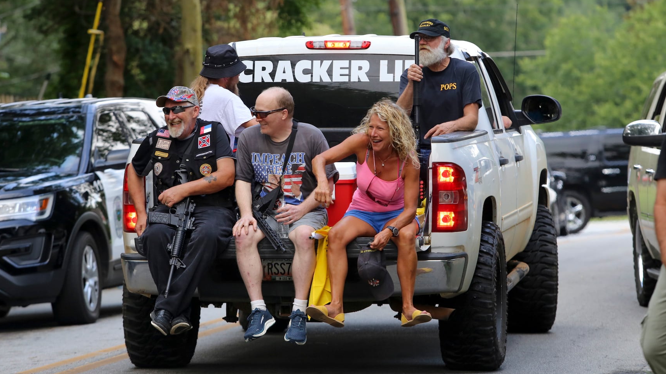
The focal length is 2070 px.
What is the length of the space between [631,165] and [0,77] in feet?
149

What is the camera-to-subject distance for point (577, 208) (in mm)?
47243

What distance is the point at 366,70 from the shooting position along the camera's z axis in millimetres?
14546

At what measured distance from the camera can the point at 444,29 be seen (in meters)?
13.6

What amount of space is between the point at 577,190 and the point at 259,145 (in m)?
35.0

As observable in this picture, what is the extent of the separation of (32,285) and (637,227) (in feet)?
20.0

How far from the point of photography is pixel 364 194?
12.3 meters

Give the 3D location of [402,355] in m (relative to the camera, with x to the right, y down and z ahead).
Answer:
(0.51, 1.23, 15.06)

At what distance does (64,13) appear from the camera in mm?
43818

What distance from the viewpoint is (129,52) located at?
4444 centimetres

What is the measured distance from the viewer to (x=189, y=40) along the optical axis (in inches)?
1353

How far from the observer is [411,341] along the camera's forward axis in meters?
16.6

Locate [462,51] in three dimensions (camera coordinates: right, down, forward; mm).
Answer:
(914, -961, 14639)

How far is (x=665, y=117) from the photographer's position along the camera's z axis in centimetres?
1851

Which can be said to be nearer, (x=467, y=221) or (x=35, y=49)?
(x=467, y=221)

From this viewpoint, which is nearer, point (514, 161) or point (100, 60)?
point (514, 161)

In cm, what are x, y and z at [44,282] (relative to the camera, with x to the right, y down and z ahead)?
(-255, 85, 1833)

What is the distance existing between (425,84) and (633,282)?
12.0 metres

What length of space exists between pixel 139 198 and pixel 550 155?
3499cm

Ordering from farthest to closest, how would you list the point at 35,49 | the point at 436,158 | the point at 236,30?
the point at 35,49, the point at 236,30, the point at 436,158

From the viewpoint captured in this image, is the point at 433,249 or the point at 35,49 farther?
the point at 35,49

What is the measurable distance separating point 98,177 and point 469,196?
895cm

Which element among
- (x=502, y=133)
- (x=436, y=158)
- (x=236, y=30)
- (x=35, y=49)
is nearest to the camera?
(x=436, y=158)
